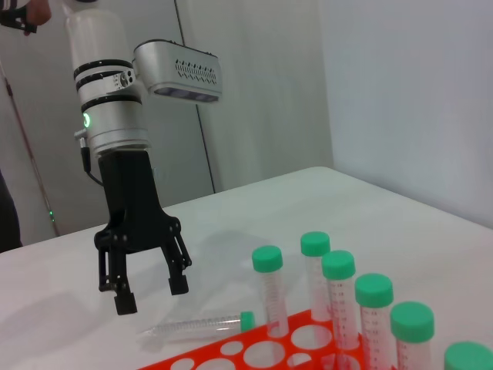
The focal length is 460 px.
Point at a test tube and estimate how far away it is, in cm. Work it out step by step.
Pixel: (411, 317)
Edges: (394, 335), (433, 335)
Size in the image = 433 − 394 = 39 px
True size ≈ 1.8 cm
Distance from the camera = focal length × true size ÷ size in the image = 460 × 1.8 ÷ 39 = 21.2 cm
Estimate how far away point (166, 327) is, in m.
0.490
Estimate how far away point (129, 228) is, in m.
0.420
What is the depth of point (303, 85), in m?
1.077
